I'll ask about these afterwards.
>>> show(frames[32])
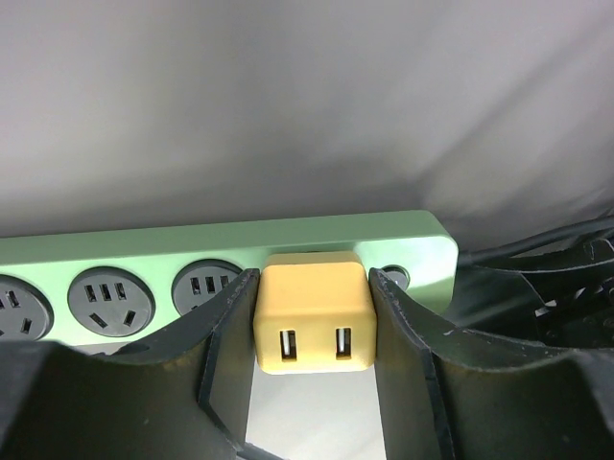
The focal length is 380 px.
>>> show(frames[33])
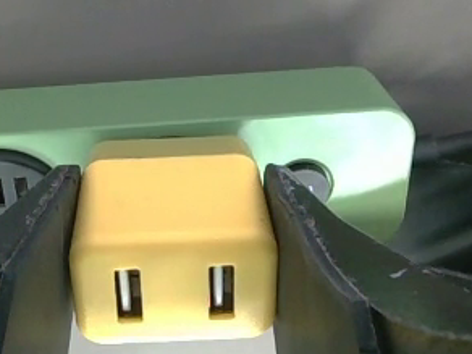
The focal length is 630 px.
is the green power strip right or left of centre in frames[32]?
Right.
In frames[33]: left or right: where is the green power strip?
Right.
